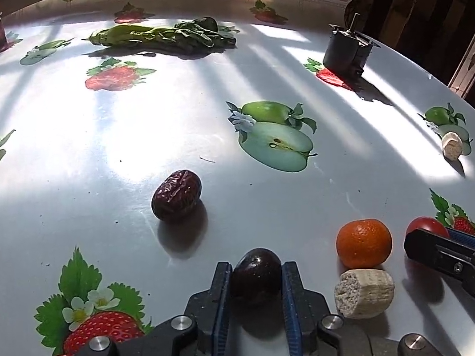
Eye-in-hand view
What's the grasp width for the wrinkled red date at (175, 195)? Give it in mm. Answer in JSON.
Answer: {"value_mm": 21}
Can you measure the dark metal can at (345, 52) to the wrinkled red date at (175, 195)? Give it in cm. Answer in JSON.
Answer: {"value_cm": 30.0}
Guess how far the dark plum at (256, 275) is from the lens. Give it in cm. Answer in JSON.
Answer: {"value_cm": 11.2}
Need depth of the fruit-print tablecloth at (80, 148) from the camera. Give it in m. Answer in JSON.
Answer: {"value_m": 0.160}
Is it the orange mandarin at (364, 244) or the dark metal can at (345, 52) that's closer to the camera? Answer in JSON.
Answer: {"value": "orange mandarin"}
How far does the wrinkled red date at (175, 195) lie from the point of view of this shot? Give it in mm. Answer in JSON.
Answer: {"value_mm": 131}
